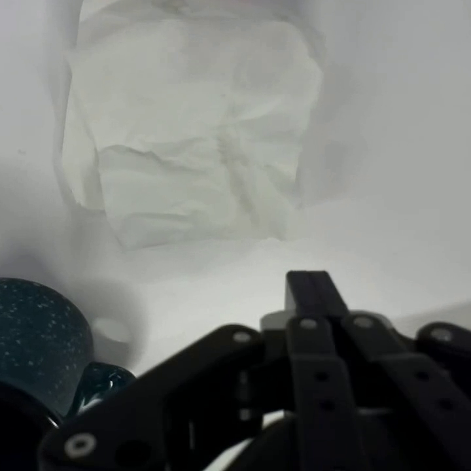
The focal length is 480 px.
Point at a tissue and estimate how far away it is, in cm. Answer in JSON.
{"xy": [193, 124], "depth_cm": 24.7}
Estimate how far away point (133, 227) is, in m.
0.273
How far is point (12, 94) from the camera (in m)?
0.238
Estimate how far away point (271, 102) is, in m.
0.252
